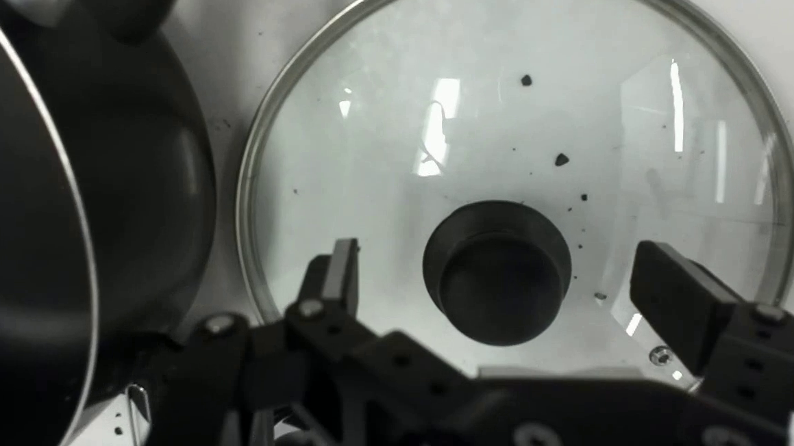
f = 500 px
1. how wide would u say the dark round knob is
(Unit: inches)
about 2.5 inches
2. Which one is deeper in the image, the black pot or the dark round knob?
the dark round knob
